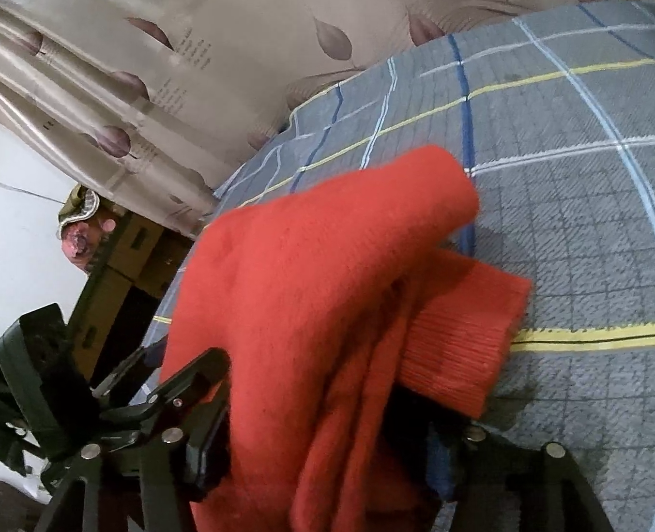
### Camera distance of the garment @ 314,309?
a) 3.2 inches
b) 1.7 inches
a)

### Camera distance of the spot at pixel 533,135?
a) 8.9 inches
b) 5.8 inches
b)

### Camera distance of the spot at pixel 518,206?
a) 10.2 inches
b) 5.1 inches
b)

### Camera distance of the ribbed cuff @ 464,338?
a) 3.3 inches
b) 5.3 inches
a)

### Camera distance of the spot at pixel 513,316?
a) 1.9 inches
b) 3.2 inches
b)

